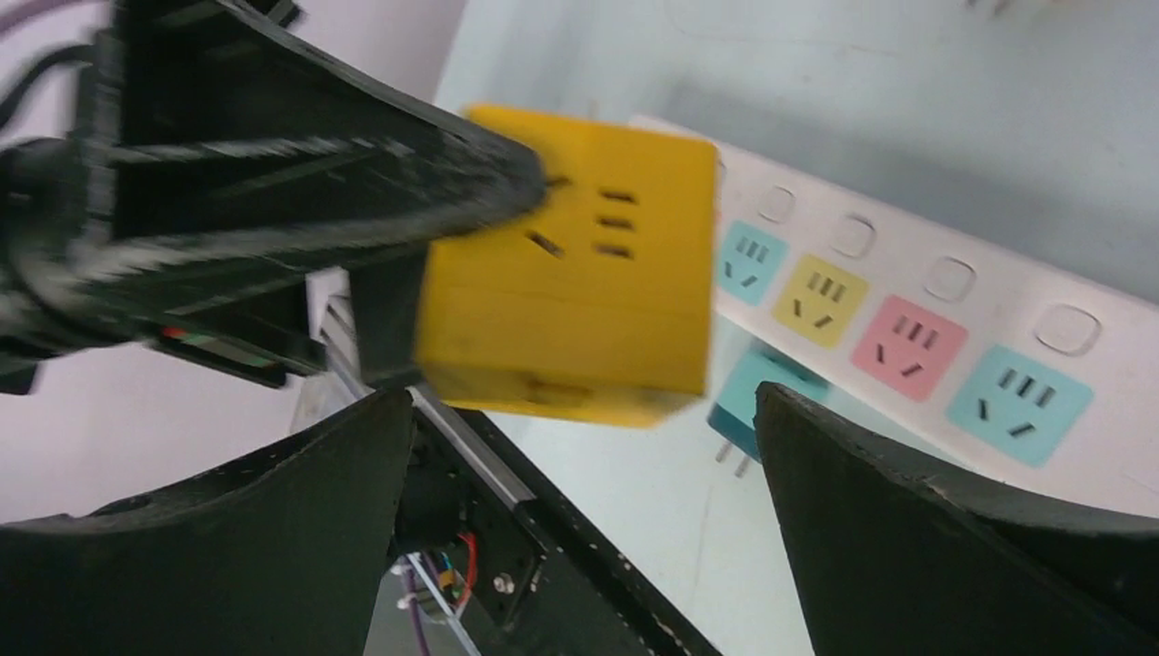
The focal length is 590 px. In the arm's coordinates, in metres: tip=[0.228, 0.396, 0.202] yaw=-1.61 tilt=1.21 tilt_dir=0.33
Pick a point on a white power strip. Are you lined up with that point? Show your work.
White power strip: pixel (995, 351)
Where the gripper would land, going straight down: (582, 397)
Error right in the picture ≈ 0.065 m
Error up in the picture ≈ 0.022 m
Picture right, in the arm's axes = (cos(yaw), sin(yaw)) = (cos(-1.61), sin(-1.61)) = (-0.039, -0.999)
Picture up, in the arm's axes = (-sin(yaw), cos(yaw)) = (0.999, -0.039)
Move = error right × picture right + error up × picture up = 0.065 × (-0.039, -0.999) + 0.022 × (0.999, -0.039) = (0.019, -0.066) m
Goal = tip + move = (0.228, 0.396) + (0.019, -0.066) = (0.247, 0.330) m
Distance to move = √(0.019² + (-0.066)²) = 0.069 m
Lined up (within 0.02 m)? 0.069 ≥ 0.02, so no
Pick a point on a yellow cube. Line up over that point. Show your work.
Yellow cube: pixel (565, 310)
Where the gripper would land, going straight down: (582, 397)
Error right in the picture ≈ 0.023 m (measured parallel to the ground, though from here the point appears left of the landing spot)
Error up in the picture ≈ 0.015 m
Picture right, in the arm's axes = (cos(yaw), sin(yaw)) = (cos(-1.61), sin(-1.61)) = (-0.039, -0.999)
Picture up, in the arm's axes = (-sin(yaw), cos(yaw)) = (0.999, -0.039)
Move = error right × picture right + error up × picture up = 0.023 × (-0.039, -0.999) + 0.015 × (0.999, -0.039) = (0.014, -0.024) m
Goal = tip + move = (0.228, 0.396) + (0.014, -0.024) = (0.242, 0.372) m
Distance to move = √(0.014² + (-0.024)²) = 0.028 m
Lined up before the move (within 0.02 m)? 0.028 ≥ 0.02, so no
